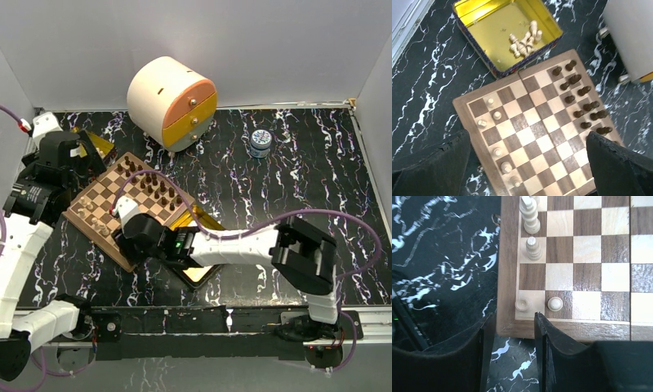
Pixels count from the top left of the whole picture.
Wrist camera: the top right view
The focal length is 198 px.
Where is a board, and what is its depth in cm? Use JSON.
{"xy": [538, 132], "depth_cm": 40.2}
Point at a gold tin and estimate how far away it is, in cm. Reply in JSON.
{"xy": [506, 32], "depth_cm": 44.5}
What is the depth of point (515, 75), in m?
0.412
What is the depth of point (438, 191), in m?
0.095
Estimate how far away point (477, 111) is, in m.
0.389
